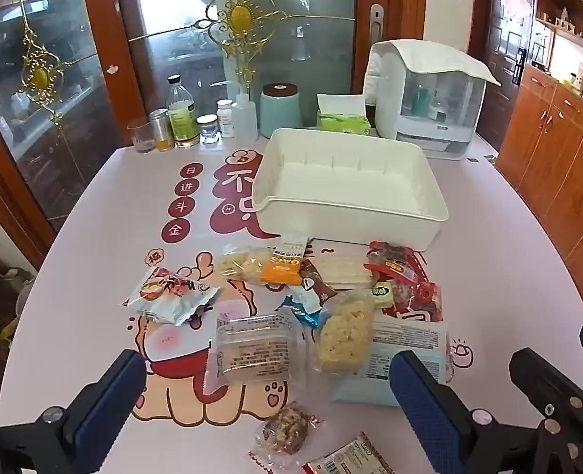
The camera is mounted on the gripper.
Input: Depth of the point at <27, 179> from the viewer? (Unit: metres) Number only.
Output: 0.782
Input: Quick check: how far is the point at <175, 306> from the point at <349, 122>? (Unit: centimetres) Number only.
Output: 57.2
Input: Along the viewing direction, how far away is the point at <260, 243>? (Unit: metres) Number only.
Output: 0.471
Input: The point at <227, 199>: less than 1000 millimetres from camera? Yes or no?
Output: yes
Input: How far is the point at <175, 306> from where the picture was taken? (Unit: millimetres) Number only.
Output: 341
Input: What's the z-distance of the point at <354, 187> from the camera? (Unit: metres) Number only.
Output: 0.576
